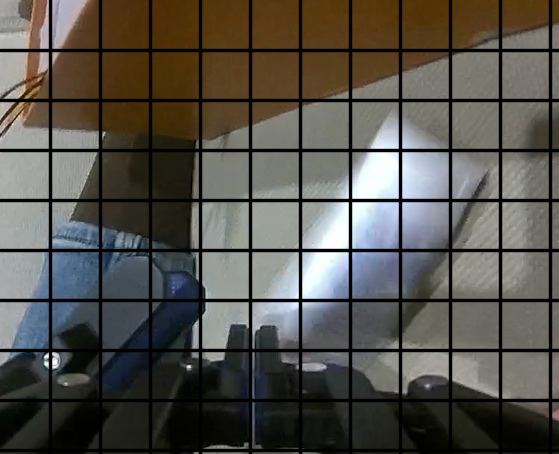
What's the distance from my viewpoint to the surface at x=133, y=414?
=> 3.0 inches.
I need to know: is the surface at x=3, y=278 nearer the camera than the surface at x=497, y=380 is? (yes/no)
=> No.
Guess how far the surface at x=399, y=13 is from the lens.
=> 5.7 inches.
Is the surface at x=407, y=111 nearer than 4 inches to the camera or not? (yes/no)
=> No.
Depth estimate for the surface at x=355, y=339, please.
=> 8.1 inches.
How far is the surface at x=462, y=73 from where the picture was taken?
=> 7.0 inches.
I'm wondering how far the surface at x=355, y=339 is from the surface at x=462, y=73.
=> 4.0 inches.
